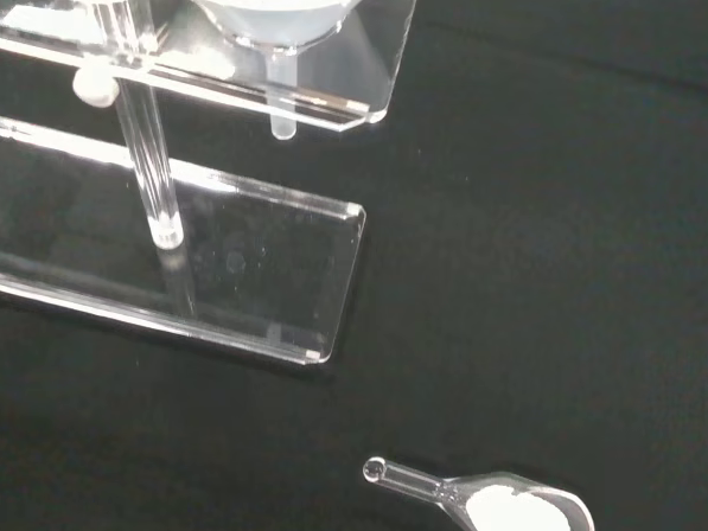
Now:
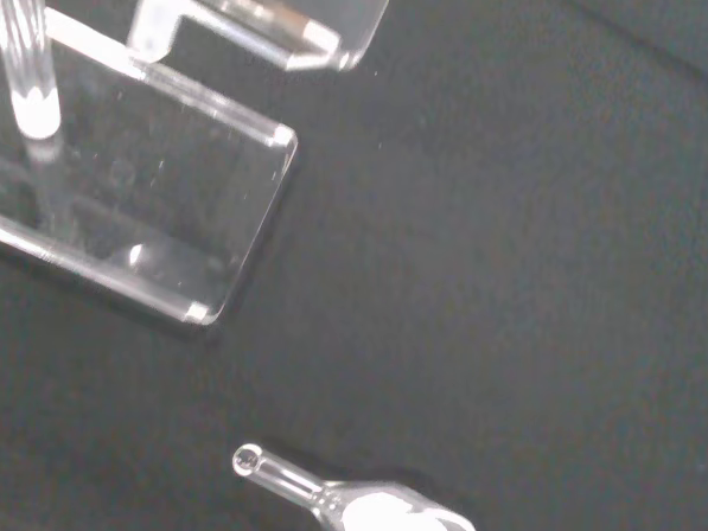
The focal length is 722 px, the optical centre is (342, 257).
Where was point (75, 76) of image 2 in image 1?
[189, 200]
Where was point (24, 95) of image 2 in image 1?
[156, 218]
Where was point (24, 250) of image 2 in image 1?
[173, 333]
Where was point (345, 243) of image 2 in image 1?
[420, 283]
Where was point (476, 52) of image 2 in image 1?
[498, 113]
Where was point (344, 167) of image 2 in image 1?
[407, 224]
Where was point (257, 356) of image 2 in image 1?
[366, 385]
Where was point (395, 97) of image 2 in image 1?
[438, 162]
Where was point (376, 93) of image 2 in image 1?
[421, 162]
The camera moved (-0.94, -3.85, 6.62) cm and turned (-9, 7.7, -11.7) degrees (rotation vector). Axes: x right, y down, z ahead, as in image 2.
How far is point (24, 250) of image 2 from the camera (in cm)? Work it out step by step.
In image 1: (173, 333)
Lens distortion: small
Corrected for the turn = (173, 333) rotated by (9, -7.7, 11.7) degrees = (66, 173)
Disparity in y = 173 - 250 = -77 px
Pixels from centre = 173 - 257 = -84 px
Depth = (focal length * move down - pixels from centre * move ahead) / disparity = (722 * (-3.85) - (-84) * 6.62) / (-77) = (-2779.7 - (-556.08)) / (-77) = -2223.62 / (-77) = 28.9 cm
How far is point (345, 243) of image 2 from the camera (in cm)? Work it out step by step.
In image 1: (420, 283)
Lens distortion: small
Corrected for the turn = (420, 283) rotated by (9, -7.7, 11.7) degrees = (328, 175)
Disparity in y = 175 - 243 = -68 px
Pixels from centre = 175 - 257 = -82 px
Depth = (focal length * move down - pixels from centre * move ahead) / disparity = (722 * (-3.85) - (-82) * 6.62) / (-68) = (-2779.7 - (-542.84)) / (-68) = -2236.86 / (-68) = 32.9 cm
